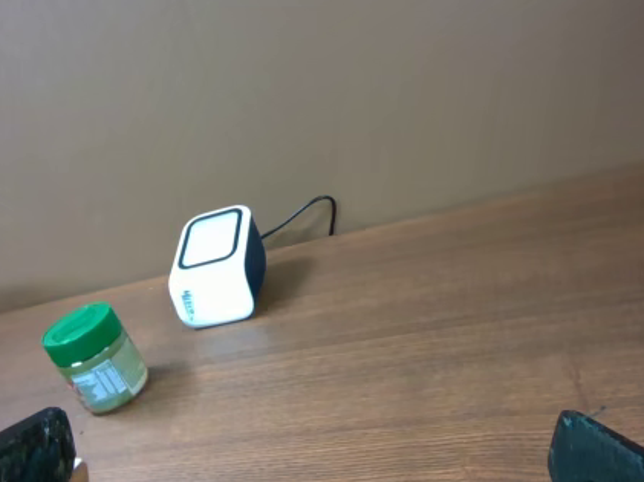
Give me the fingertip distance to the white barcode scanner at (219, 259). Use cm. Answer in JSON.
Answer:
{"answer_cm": 44.0}
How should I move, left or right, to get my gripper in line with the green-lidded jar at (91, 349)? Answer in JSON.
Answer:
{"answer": "left"}
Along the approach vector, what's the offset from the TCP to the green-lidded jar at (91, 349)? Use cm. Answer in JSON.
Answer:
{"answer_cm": 28.1}
